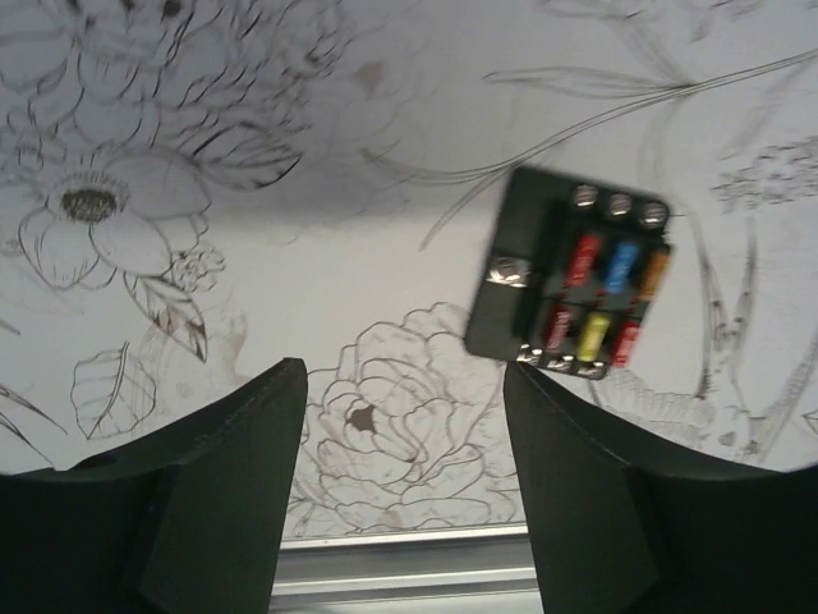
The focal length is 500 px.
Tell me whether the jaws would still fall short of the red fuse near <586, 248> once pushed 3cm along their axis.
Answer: Yes.
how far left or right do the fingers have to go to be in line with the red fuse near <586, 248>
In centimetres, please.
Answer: Right by 7.4cm.
